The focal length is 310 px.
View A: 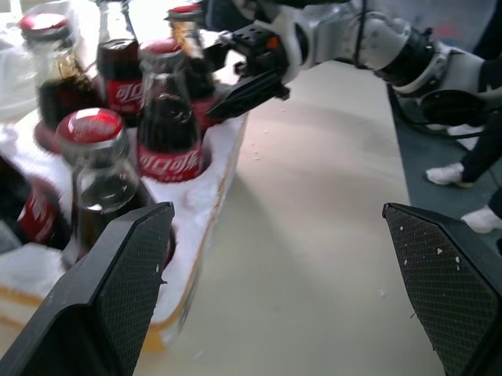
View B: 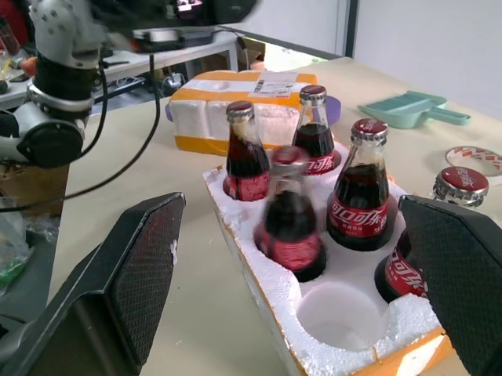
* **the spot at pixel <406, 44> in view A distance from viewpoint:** 32.5 centimetres
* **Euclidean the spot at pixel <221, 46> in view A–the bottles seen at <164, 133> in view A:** 13.7 centimetres
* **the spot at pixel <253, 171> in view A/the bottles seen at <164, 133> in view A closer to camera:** the bottles seen at <164, 133> in view A
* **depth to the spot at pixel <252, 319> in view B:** 31.7 centimetres
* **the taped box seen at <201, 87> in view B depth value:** 57.4 centimetres
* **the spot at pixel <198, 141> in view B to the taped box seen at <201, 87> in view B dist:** 10.1 centimetres
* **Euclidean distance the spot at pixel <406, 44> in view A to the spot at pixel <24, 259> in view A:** 38.5 centimetres
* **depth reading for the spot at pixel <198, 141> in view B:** 56.8 centimetres
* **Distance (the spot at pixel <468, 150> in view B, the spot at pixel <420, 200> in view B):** 50.9 centimetres
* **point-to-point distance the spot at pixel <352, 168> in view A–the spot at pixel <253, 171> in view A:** 14.1 centimetres
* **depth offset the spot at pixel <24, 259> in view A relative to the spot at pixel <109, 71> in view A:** -10.1 centimetres
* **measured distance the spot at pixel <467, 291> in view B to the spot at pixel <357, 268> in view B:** 21.5 centimetres
